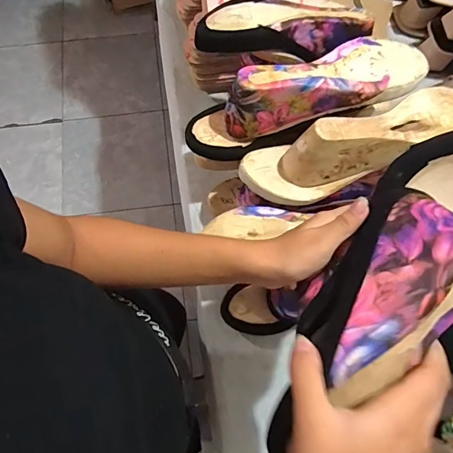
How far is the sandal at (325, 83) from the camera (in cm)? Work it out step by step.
Edges: (224, 112), (423, 53)
Actual span ≈ 25.0 cm
Apparent span = √((423 - 224)² + (112 - 53)²) = 208 px
Focal length ≈ 390 px
Depth = focal length × actual span / apparent span = 390 × 25.0 / 208 = 46.9 cm
